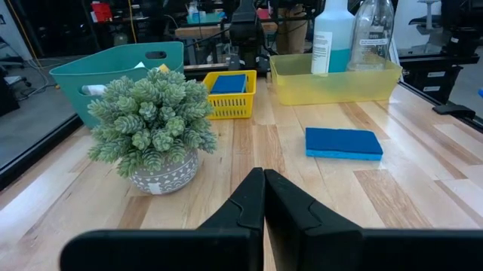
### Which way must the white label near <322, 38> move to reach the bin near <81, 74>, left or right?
left

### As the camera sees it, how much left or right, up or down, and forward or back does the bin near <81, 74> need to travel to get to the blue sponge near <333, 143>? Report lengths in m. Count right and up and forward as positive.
0.402, -0.113, -0.037

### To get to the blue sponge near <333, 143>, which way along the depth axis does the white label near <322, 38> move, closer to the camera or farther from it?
closer

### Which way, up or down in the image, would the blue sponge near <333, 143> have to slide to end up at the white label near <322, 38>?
up

